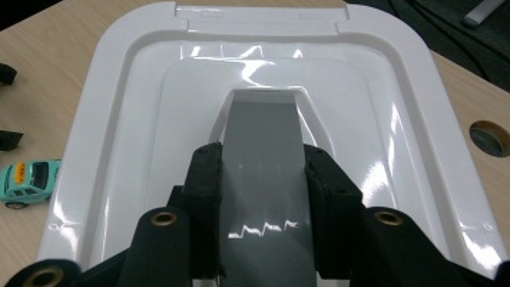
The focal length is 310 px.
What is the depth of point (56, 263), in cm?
6.2
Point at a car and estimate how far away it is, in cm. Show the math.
Pixel: (26, 180)
Endpoints: (27, 161), (27, 205)
Span in the image = 205 - 161 = 44 px
Real span ≈ 4.2 cm
Distance from the camera = focal length × real span / span in the image = 310 × 4.2 / 44 = 29.6 cm
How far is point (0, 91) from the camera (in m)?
0.367
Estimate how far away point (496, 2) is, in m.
1.511
